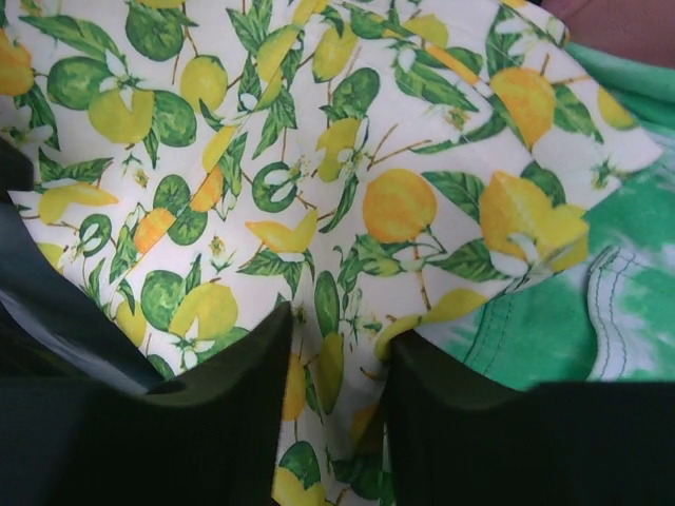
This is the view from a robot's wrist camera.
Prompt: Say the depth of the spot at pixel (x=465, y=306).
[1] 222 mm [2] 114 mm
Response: 2

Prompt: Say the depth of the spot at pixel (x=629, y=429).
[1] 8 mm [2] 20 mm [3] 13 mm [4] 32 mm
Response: 4

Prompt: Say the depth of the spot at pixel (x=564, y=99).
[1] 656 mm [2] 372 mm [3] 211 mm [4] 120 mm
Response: 4

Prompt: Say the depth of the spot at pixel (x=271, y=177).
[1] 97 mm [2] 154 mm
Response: 2

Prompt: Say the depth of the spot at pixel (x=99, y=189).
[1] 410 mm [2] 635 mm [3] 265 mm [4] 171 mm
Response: 4

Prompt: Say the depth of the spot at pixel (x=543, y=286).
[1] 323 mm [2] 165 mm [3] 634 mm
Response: 2

